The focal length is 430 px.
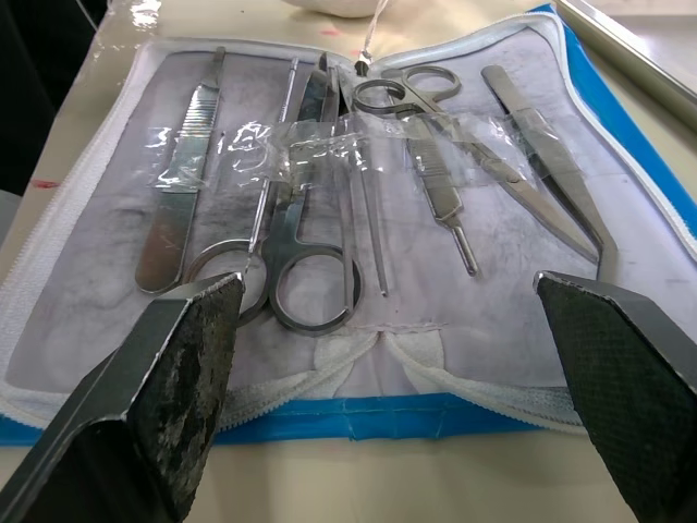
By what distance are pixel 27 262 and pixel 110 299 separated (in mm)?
24

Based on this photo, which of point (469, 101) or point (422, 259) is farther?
point (469, 101)

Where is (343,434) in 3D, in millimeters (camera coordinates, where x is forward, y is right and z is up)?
(92, -1, -38)

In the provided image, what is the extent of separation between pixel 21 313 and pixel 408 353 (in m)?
0.090

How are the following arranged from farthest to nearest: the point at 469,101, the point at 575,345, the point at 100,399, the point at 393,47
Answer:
1. the point at 393,47
2. the point at 469,101
3. the point at 575,345
4. the point at 100,399

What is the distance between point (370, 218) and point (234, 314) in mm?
48

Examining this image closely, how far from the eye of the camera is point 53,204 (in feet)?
0.395

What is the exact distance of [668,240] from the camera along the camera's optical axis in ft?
0.379

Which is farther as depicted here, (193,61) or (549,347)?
(193,61)

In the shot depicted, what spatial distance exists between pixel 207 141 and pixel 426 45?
0.462ft

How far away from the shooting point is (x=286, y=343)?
102mm

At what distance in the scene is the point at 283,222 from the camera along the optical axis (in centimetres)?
12.1

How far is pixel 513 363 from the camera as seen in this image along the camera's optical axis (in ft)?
0.311

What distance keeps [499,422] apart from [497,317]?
24 millimetres

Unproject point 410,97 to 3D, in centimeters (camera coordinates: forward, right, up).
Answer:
(16.4, 2.4, 6.1)

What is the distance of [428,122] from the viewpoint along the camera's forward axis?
0.495 ft

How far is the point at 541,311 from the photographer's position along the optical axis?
0.344 ft

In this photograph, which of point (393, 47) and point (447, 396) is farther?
point (393, 47)

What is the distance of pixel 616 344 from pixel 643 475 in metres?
0.020

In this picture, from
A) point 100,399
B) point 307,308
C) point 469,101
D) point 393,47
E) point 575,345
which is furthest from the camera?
point 393,47

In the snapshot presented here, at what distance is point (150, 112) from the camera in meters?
0.154

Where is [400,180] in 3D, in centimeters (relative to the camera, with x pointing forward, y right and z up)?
(12.9, 1.6, 2.3)

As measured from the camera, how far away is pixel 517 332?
10.0 centimetres
